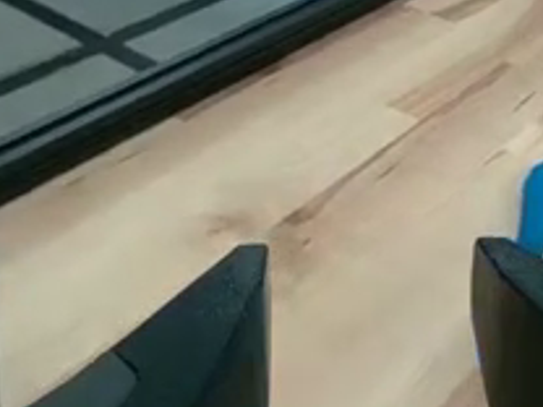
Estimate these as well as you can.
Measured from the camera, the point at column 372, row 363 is 31.0 cm away.
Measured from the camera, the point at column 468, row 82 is 47.9 cm away.
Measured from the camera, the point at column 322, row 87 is 46.8 cm away.
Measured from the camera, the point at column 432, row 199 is 38.9 cm away.
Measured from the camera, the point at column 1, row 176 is 38.0 cm away.
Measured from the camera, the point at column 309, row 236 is 36.6 cm away.
